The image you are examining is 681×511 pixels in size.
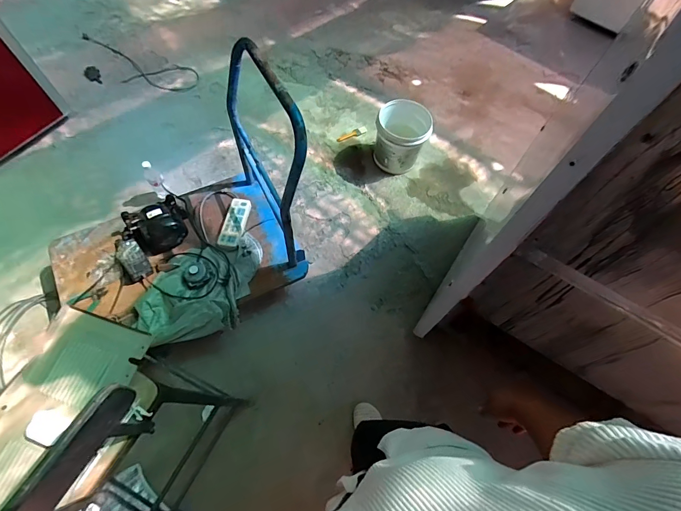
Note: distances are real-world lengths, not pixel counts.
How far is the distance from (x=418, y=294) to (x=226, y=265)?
0.81 metres

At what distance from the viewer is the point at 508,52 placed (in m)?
2.12

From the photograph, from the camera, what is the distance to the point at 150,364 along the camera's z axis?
1.16m

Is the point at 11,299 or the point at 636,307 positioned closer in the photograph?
the point at 636,307

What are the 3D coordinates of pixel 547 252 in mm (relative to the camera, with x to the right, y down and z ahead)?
(419, -7, 730)

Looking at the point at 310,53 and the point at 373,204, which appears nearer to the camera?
the point at 373,204

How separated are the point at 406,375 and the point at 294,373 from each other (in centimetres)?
44.9

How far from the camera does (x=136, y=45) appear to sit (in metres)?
2.11

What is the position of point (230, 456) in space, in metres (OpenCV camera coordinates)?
(-0.388, 0.710, 1.273)

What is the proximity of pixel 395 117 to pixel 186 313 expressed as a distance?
1241 mm

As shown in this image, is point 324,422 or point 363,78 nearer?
point 324,422

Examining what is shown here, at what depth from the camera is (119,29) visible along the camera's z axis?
2133mm

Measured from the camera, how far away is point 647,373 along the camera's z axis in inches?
33.48

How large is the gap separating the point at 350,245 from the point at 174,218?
2.432 feet

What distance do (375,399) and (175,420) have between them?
748mm

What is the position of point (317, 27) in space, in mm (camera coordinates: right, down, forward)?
(-144, -1410, 2225)

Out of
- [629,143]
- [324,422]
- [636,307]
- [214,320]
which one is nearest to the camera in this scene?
[629,143]

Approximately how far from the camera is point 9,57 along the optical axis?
1587mm

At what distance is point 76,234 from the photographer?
1.41 m

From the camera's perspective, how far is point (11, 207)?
1.71 metres

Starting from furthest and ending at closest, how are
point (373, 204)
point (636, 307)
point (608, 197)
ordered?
point (373, 204) → point (636, 307) → point (608, 197)

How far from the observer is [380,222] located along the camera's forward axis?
170.5cm

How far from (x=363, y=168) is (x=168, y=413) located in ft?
4.47
